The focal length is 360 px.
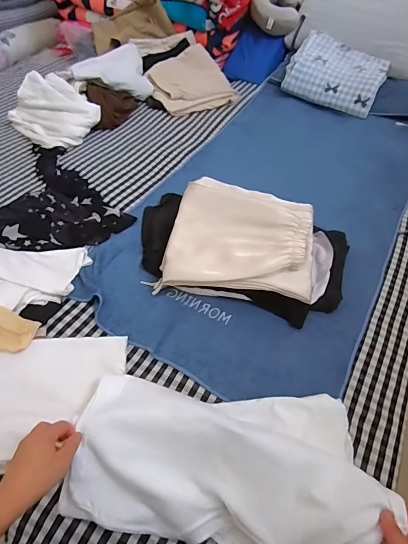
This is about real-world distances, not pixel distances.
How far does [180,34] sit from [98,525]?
171.6 centimetres

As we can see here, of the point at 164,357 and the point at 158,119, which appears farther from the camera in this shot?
the point at 158,119

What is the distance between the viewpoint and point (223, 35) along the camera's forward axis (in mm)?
1561

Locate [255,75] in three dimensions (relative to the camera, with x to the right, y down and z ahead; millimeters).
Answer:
(227, -862, 1566)

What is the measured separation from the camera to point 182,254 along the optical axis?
2.642ft

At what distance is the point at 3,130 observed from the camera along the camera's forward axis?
1328 millimetres

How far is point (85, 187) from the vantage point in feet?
3.332

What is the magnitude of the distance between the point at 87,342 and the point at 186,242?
0.305 m

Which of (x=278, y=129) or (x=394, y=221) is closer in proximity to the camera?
(x=394, y=221)

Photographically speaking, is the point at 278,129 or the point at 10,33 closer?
the point at 278,129

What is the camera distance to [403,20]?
1.410m

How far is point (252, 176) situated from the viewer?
1.179m

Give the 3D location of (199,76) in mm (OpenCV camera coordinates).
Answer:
(-18, -809, 1480)

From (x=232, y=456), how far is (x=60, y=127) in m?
1.170

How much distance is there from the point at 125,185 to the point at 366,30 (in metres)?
1.266

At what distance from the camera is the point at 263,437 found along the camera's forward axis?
52.7 cm

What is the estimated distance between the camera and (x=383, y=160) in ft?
4.140

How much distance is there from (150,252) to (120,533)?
0.543 m

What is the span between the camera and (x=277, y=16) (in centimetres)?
153.2

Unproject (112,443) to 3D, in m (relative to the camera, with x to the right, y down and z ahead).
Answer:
(-0.135, 0.252, 0.526)

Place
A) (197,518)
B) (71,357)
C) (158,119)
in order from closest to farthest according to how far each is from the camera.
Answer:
(197,518), (71,357), (158,119)

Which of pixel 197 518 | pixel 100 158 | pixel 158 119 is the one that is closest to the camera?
pixel 197 518

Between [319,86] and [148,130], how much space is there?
0.720 metres
